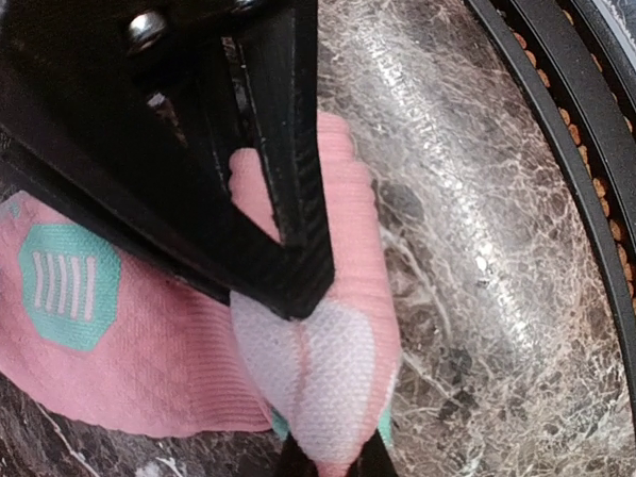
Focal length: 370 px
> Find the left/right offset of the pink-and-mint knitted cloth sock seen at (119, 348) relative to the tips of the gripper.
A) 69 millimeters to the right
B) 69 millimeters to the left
B
